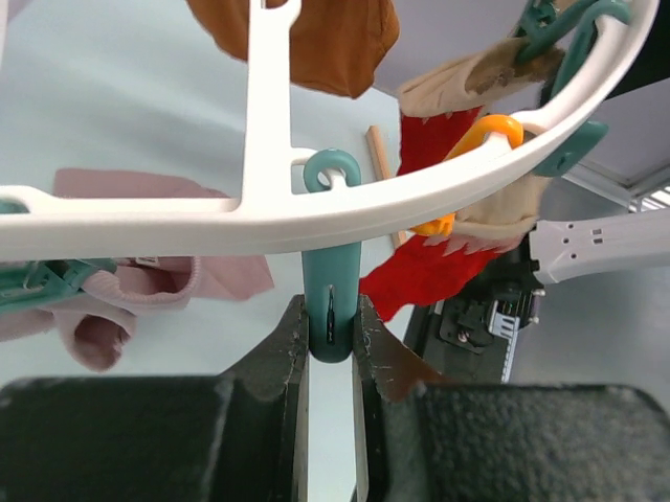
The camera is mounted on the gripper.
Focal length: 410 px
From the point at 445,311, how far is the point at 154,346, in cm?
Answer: 37.8 cm
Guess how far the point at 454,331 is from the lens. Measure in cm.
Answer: 56.0 cm
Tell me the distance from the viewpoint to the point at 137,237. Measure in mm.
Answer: 75 mm
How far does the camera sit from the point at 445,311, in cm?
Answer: 57.1 cm
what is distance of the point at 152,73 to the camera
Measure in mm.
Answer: 599 mm
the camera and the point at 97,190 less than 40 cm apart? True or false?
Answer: false
